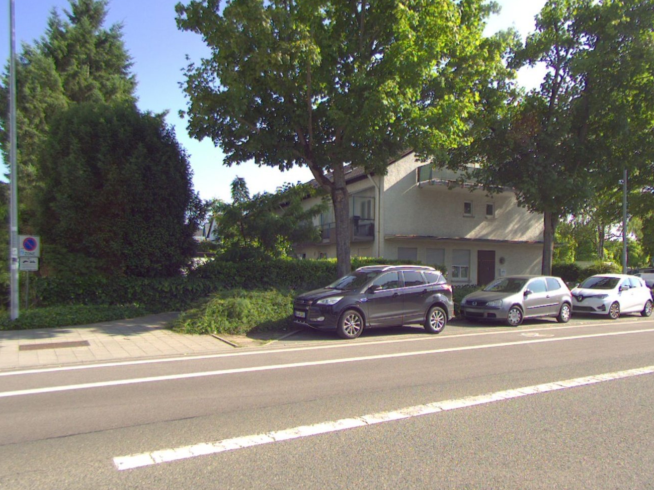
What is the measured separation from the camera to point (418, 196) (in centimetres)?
2735

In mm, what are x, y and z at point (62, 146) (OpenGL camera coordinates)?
(-7704, 2753, -14353)

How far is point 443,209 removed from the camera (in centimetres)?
2804

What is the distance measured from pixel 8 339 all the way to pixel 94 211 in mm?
5336

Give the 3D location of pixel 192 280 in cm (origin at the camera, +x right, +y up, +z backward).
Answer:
(-439, -111, -1606)

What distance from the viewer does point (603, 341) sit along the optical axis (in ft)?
33.5

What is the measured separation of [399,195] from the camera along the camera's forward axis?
2690 centimetres

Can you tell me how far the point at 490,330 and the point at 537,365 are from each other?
5.10 m

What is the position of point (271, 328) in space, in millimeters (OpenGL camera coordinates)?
(-1372, -2001, -12160)

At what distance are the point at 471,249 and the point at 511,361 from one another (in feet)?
71.2

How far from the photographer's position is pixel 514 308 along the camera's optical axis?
48.8 feet

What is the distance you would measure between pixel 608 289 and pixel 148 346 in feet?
52.7

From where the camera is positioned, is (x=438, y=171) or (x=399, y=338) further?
(x=438, y=171)

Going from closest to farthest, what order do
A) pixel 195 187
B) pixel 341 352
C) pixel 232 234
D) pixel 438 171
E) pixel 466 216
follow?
1. pixel 341 352
2. pixel 195 187
3. pixel 232 234
4. pixel 438 171
5. pixel 466 216

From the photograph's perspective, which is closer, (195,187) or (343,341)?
(343,341)

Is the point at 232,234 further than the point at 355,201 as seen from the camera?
No

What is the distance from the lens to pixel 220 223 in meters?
18.6

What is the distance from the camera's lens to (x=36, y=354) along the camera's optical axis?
8.55 metres

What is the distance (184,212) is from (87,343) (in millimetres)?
7282

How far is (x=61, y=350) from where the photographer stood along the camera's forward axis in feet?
29.1

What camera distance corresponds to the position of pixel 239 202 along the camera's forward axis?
1879 centimetres

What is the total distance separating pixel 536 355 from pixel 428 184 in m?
20.0

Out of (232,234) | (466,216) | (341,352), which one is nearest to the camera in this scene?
(341,352)
